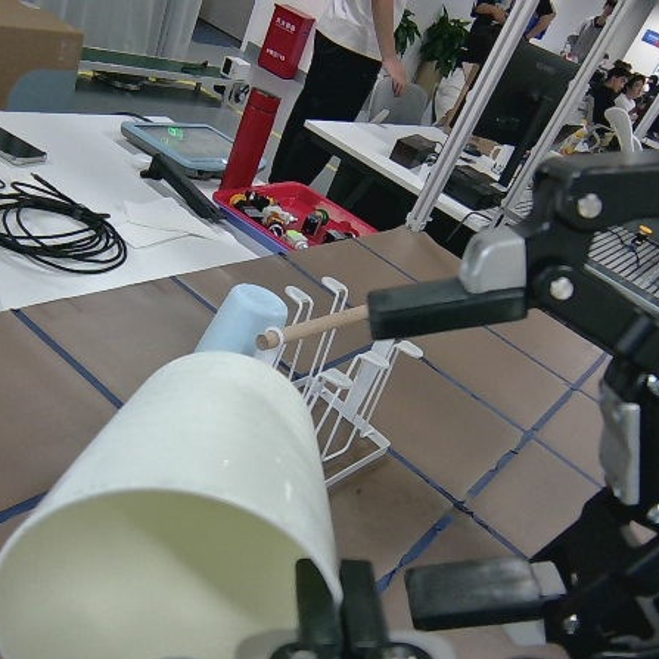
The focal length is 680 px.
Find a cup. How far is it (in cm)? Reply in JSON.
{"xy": [158, 553], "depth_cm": 19.7}
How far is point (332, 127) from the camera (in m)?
2.265
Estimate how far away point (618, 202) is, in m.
0.155
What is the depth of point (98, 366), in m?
0.722
